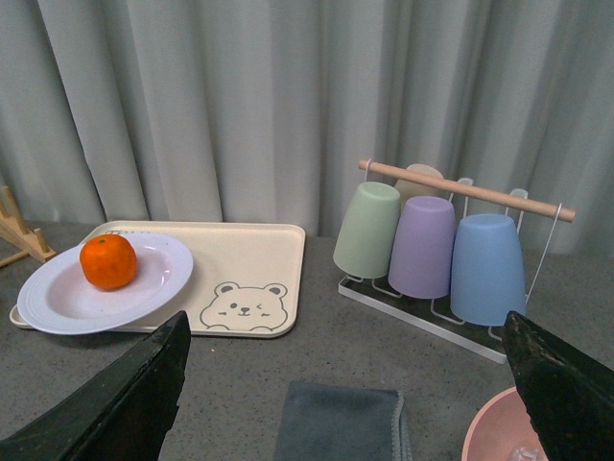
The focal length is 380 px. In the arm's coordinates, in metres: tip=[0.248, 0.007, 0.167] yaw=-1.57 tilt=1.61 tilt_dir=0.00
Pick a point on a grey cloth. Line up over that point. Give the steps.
Grey cloth: at (340, 423)
Going straight down, the gripper lands: below the picture
Gap right in the picture ≈ 0.017 m
Gap up in the picture ≈ 0.160 m
Picture right, in the arm's axes = (cos(yaw), sin(yaw)) = (cos(-1.57), sin(-1.57)) = (0.001, -1.000)
Picture up, in the arm's axes = (-sin(yaw), cos(yaw)) = (1.000, 0.001)
Move = gap right × picture right + gap up × picture up = 0.017 × (0.001, -1.000) + 0.160 × (1.000, 0.001) = (0.160, -0.017) m
New position = tip + move = (0.248, 0.007) + (0.160, -0.017) = (0.408, -0.010) m
Distance to move = √(0.160² + (-0.017)²) = 0.161 m
Lined up to begin with (within 0.02 m)? 0.161 ≥ 0.02, so no
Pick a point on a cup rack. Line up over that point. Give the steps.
Cup rack: at (469, 187)
Going straight down, the gripper lands: below the picture
Gap right in the picture ≈ 0.179 m
Gap up in the picture ≈ 0.344 m
Picture right, in the arm's axes = (cos(yaw), sin(yaw)) = (cos(-1.57), sin(-1.57)) = (0.001, -1.000)
Picture up, in the arm's axes = (-sin(yaw), cos(yaw)) = (1.000, 0.001)
Move = gap right × picture right + gap up × picture up = 0.179 × (0.001, -1.000) + 0.344 × (1.000, 0.001) = (0.344, -0.179) m
New position = tip + move = (0.248, 0.007) + (0.344, -0.179) = (0.592, -0.172) m
Distance to move = √(0.344² + (-0.179)²) = 0.388 m
Lined up to begin with (within 0.02 m)? 0.388 ≥ 0.02, so no
